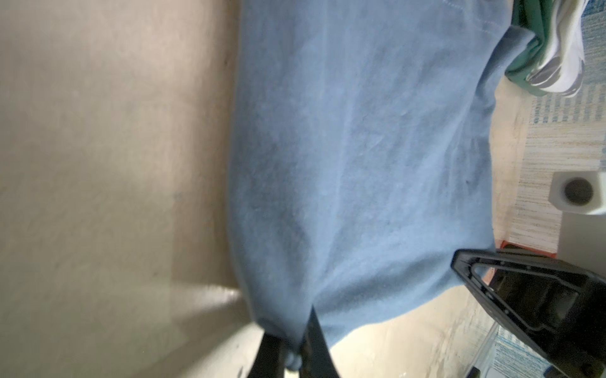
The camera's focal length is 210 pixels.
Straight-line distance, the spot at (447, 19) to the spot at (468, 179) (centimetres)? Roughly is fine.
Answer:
~11 centimetres
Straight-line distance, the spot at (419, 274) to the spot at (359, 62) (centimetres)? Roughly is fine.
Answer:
~13 centimetres
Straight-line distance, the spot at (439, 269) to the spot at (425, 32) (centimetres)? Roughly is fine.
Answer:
~15 centimetres
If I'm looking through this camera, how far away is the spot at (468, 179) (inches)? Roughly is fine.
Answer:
~7 inches
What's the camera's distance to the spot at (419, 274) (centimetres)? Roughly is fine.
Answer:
~14 centimetres
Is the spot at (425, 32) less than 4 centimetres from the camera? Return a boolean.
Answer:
false
